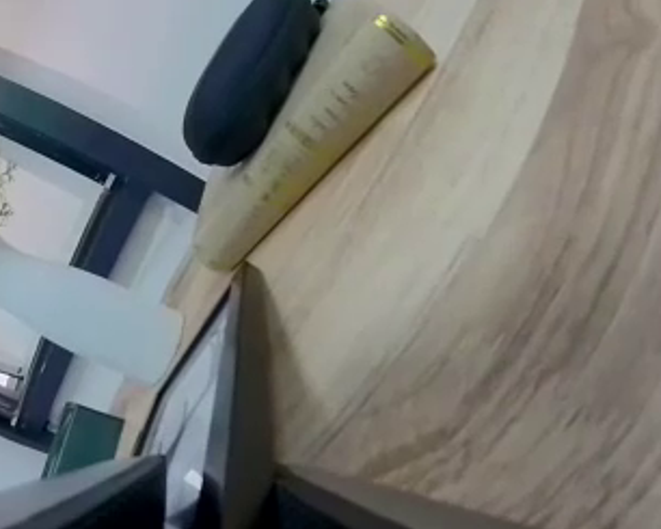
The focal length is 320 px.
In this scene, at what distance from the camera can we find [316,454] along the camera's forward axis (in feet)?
0.375

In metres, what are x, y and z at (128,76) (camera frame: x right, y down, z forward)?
(-0.430, -0.458, 0.616)

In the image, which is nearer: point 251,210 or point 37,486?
point 37,486

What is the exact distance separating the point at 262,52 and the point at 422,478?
243 mm

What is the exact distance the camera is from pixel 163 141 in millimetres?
688

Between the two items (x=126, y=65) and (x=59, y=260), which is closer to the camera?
(x=126, y=65)

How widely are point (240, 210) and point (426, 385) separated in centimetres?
18.0

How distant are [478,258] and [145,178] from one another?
0.711 meters

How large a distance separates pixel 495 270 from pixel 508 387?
0.036 metres

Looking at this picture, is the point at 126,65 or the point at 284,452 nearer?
the point at 284,452

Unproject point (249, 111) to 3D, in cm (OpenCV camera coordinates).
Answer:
(-4.9, -10.3, 20.7)

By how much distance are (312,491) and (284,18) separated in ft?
0.882

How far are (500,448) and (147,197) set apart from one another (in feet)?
2.593

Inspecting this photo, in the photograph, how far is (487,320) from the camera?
0.326 feet

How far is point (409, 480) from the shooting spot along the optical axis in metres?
0.087

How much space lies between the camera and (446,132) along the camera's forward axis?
153 millimetres

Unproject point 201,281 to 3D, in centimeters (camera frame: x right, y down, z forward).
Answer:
(-13.7, 1.7, 33.3)

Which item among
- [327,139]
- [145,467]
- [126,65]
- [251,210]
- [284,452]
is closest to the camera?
[145,467]

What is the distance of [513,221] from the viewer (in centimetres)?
10.9

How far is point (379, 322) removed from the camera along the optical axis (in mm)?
129

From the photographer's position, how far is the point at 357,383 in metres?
0.121

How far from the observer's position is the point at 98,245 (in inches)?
25.27

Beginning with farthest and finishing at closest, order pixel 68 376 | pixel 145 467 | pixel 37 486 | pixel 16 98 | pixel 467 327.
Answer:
pixel 68 376, pixel 16 98, pixel 467 327, pixel 145 467, pixel 37 486
